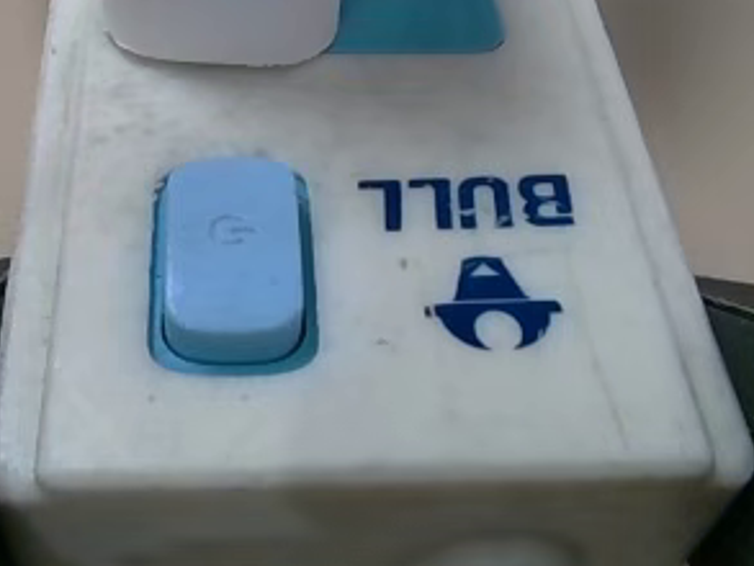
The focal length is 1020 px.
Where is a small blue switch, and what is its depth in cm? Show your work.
Pixel: (230, 281)
Edges: (160, 261), (302, 261)
Size in the image = 302 − 160 = 142 px
Actual size ≈ 1.1 cm
Depth = focal length × actual size ÷ size in the image = 1020 × 1.1 ÷ 142 = 7.9 cm
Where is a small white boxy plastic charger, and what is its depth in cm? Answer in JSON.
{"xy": [356, 356], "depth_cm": 7.7}
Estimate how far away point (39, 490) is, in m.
0.070
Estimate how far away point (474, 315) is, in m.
0.079
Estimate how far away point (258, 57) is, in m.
0.095
